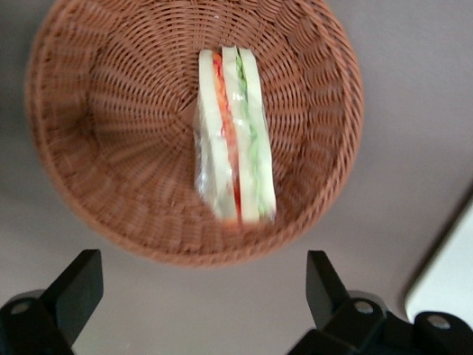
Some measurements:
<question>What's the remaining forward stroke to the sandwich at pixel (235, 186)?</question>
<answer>roughly 9.5cm</answer>
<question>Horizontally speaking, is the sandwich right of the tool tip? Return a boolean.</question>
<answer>true</answer>
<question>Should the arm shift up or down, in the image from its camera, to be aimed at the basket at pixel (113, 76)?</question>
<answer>up</answer>
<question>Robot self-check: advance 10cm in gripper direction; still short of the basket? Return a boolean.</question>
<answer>true</answer>
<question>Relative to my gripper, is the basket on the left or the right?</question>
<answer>left</answer>
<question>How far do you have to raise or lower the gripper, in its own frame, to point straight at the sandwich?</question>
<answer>up by 0.6cm</answer>
